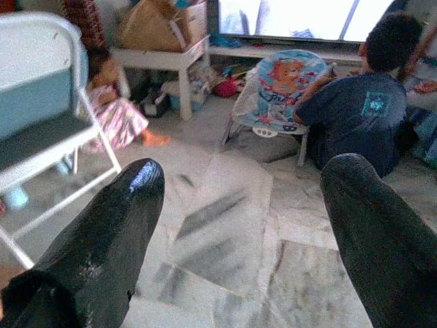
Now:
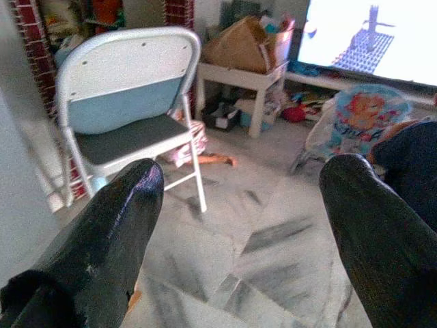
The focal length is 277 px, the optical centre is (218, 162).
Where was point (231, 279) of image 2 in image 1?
[164, 268]
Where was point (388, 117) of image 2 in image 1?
[307, 78]
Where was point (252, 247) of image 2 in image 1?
[185, 230]
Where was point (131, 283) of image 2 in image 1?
on the gripper
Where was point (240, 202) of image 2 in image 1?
[173, 188]
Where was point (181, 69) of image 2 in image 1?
[63, 59]
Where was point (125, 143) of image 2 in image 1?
[17, 151]
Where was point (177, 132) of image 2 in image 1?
[81, 128]
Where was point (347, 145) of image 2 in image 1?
[274, 111]
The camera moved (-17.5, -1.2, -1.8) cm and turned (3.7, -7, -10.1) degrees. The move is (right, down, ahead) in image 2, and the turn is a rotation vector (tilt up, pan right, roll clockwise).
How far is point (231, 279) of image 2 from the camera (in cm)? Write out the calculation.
Same point in image 1: (164, 268)
Lens distortion: small
Without the rotation = (164, 268) rotated by (-3.7, 7, 10.1) degrees = (178, 278)
Disparity in x = 178 - 231 = -53 px
Pixels from centre = 178 - 218 = -40 px
Depth = (focal length * move right - pixels from centre * move ahead) / disparity = (277 * (-17.5) - (-40) * (-1.8)) / (-53) = (-4847.5 - 72) / (-53) = -4919.5 / (-53) = 92.8 cm
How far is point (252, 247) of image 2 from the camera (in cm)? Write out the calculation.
Same point in image 1: (185, 230)
Lens distortion: small
Without the rotation = (185, 230) rotated by (-3.7, 7, 10.1) degrees = (205, 244)
Disparity in x = 205 - 252 = -47 px
Pixels from centre = 205 - 218 = -13 px
Depth = (focal length * move right - pixels from centre * move ahead) / disparity = (277 * (-17.5) - (-13) * (-1.8)) / (-47) = (-4847.5 - 23.4) / (-47) = -4870.9 / (-47) = 103.6 cm
